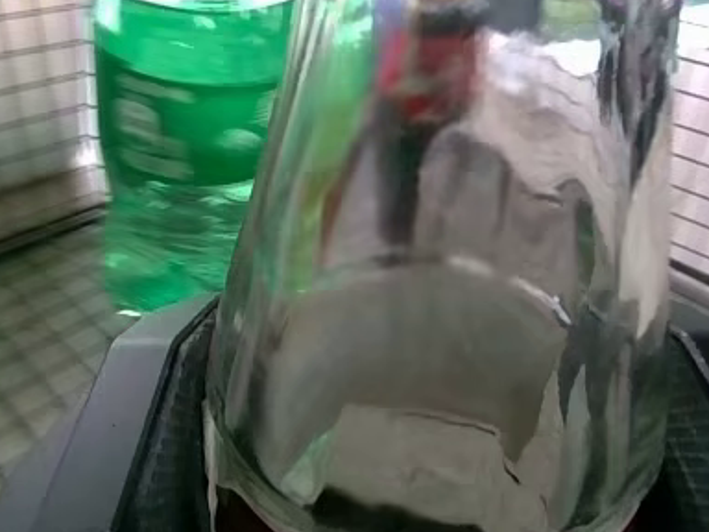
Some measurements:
Out of pixel column 194, row 204 and pixel column 689, row 519, the one further from the camera is pixel column 194, row 204.
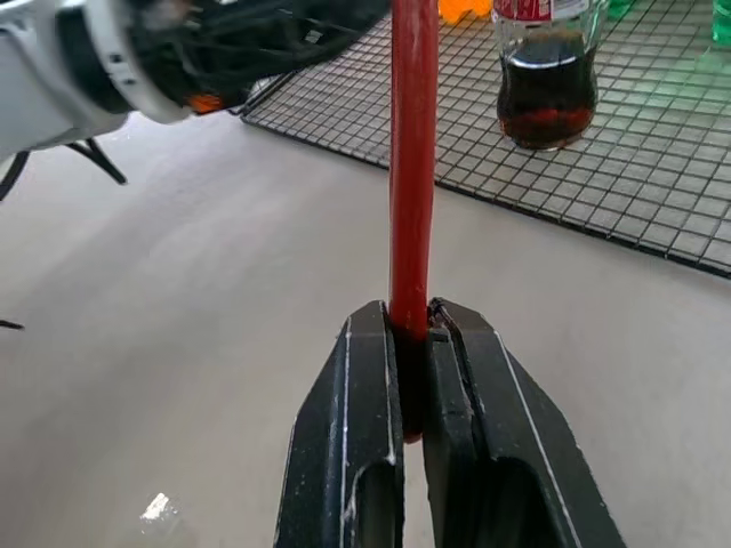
Out of pixel column 704, row 55 and pixel column 146, row 233, the one further from the camera is pixel column 146, row 233.
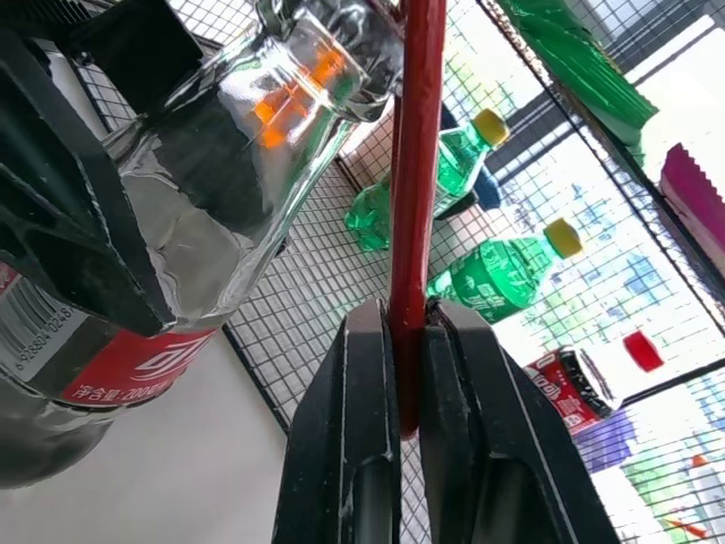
Out of pixel column 523, row 252 and pixel column 360, row 399, the one further from the camera is pixel column 523, row 252.
